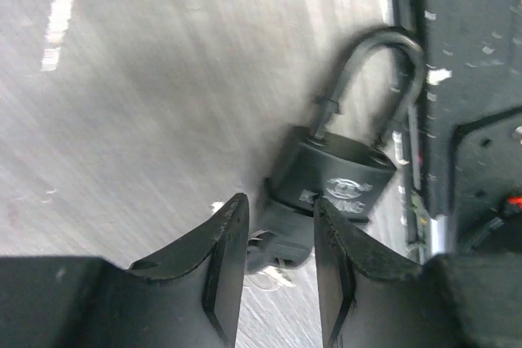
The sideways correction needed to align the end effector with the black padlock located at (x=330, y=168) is 24 mm to the right.
